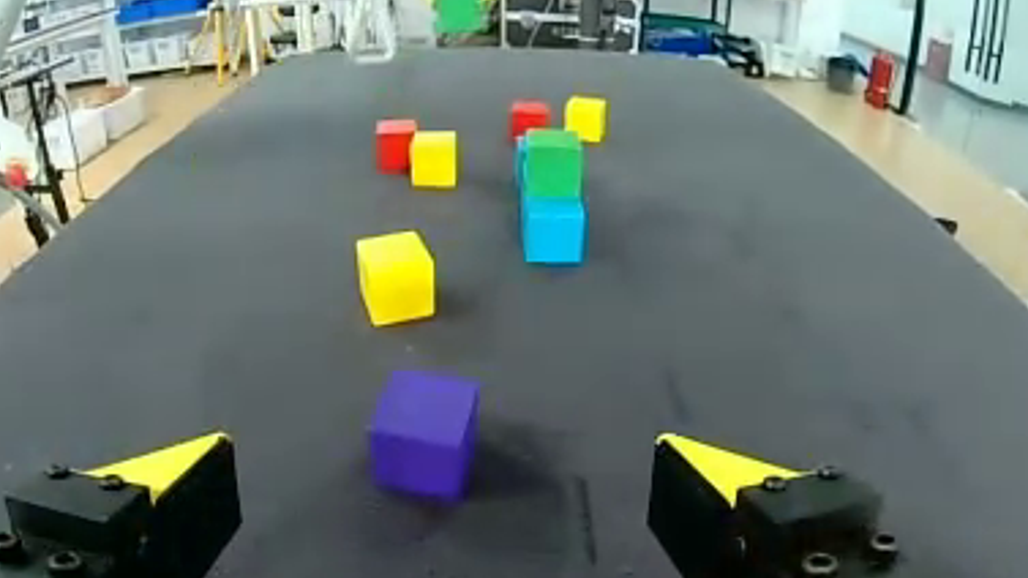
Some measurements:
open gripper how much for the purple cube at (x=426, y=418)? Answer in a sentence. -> The purple cube at (x=426, y=418) measures 3.1 cm across.
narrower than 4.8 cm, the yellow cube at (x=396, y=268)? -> yes
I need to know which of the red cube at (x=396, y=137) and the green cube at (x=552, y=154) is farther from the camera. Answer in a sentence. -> Seen from the camera, of the red cube at (x=396, y=137) and the green cube at (x=552, y=154) the further one is the red cube.
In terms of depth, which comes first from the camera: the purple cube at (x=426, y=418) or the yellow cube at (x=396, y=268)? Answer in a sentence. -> Of the purple cube at (x=426, y=418) and the yellow cube at (x=396, y=268), the camera is closer to the purple cube.
